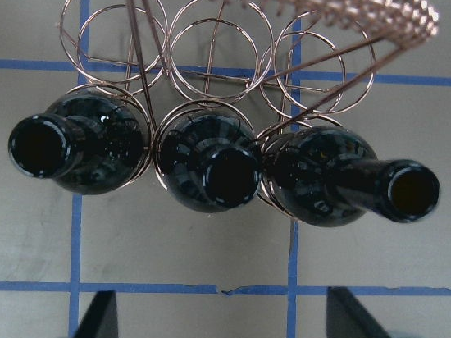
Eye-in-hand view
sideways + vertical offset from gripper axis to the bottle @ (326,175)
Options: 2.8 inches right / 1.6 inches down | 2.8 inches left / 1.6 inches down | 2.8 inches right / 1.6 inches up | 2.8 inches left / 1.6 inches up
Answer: 2.8 inches right / 1.6 inches up
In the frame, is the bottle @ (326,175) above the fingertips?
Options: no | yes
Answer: yes
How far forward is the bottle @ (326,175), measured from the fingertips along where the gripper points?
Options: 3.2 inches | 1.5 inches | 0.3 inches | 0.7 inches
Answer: 3.2 inches
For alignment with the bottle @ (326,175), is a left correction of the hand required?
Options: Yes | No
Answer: No
